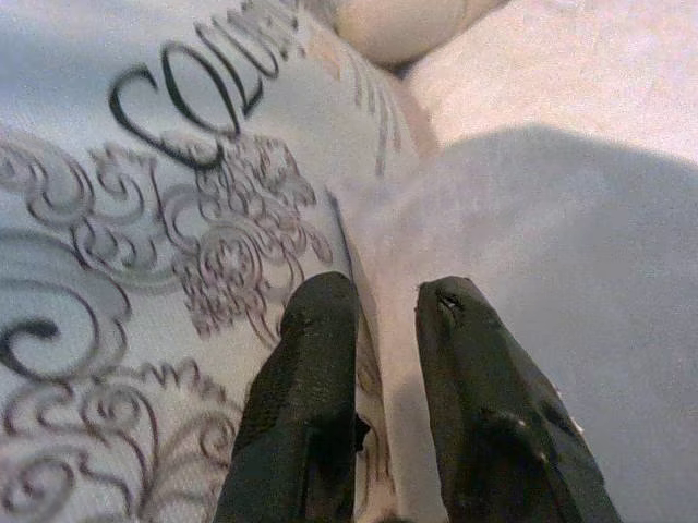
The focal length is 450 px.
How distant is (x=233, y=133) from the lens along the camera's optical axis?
177 mm

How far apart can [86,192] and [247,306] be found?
0.056 meters

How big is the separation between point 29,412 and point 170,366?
3.1cm

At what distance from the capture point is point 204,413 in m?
0.116

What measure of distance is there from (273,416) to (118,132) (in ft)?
0.373

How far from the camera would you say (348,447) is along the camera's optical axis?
0.065 metres

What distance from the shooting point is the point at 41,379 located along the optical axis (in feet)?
0.318

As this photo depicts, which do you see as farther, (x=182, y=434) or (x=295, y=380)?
(x=182, y=434)

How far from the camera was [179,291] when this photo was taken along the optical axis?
5.13 inches

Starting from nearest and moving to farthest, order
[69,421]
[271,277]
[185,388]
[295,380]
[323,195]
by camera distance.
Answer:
[295,380], [69,421], [185,388], [271,277], [323,195]

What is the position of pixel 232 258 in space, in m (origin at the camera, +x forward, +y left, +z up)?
(0.149, 0.040, 0.002)

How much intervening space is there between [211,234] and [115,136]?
4.0 cm

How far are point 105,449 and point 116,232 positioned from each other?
5.7 cm

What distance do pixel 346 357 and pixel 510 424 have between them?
0.085ft

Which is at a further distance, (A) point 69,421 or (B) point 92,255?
(B) point 92,255

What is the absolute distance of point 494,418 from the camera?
0.204 feet

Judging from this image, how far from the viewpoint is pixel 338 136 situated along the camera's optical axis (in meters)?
0.249

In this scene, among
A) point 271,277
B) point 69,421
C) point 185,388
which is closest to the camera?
point 69,421

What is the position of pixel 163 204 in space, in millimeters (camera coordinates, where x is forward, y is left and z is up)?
(137, 58, 18)

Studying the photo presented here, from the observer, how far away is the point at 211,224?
0.487 feet

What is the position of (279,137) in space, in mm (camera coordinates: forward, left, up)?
(203, 33, 57)

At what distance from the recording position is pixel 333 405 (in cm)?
6.3

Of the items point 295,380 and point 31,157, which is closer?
point 295,380
